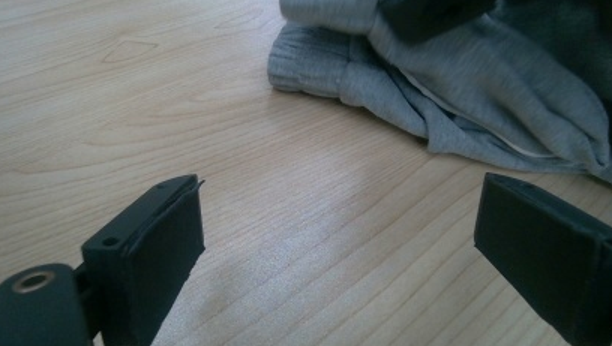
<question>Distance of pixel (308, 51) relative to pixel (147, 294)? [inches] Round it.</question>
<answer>approx. 5 inches</answer>
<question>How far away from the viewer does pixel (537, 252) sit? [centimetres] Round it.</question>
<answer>approx. 8 centimetres</answer>
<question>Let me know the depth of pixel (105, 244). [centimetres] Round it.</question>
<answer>approx. 6 centimetres</answer>
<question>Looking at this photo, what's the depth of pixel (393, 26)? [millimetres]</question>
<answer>approx. 139 millimetres</answer>
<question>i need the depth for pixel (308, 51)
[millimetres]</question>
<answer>approx. 169 millimetres</answer>
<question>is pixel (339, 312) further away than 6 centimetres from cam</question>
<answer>yes</answer>
